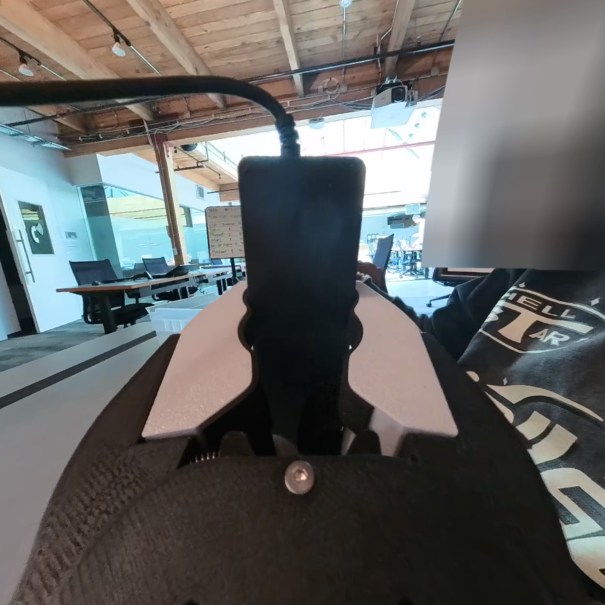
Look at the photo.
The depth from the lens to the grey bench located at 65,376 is 0.47 m.
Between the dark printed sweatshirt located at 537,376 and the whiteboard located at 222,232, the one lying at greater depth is the whiteboard.
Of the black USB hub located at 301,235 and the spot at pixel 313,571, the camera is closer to the spot at pixel 313,571.
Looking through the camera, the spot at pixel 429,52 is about 3.35 m away.
